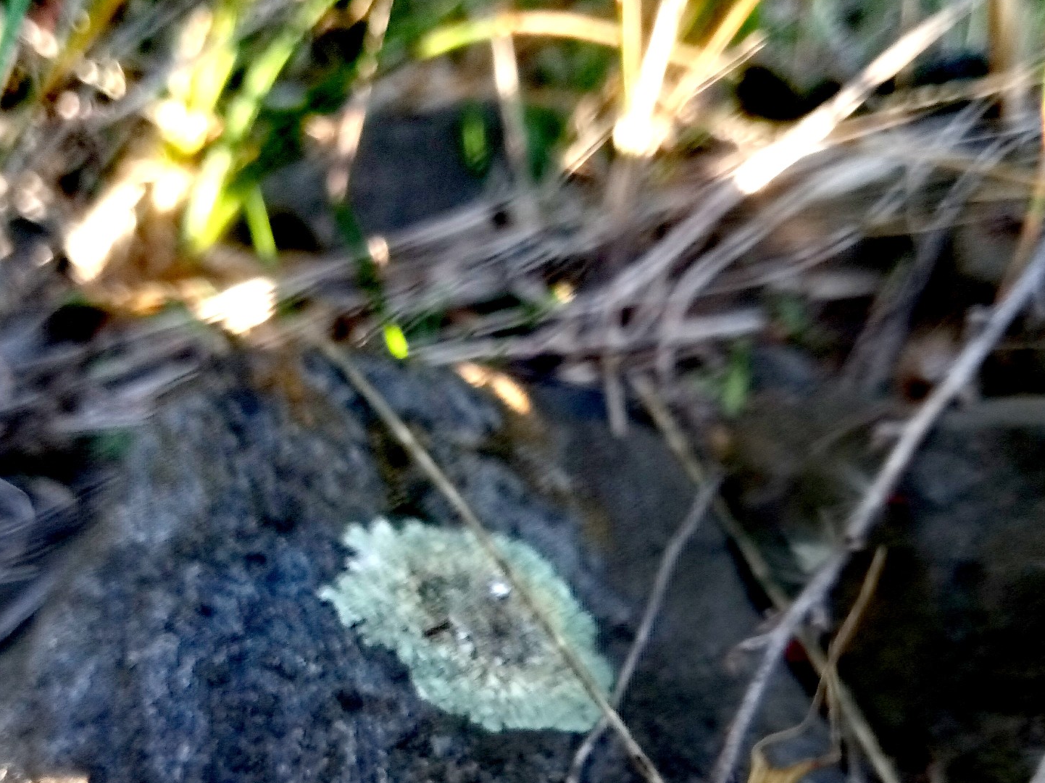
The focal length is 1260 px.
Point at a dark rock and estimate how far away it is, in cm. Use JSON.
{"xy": [388, 175], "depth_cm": 29.6}
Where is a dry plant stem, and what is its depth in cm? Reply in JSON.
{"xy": [569, 652], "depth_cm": 18.6}
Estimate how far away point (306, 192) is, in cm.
29.2
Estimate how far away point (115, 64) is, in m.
0.270
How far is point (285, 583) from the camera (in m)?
0.187
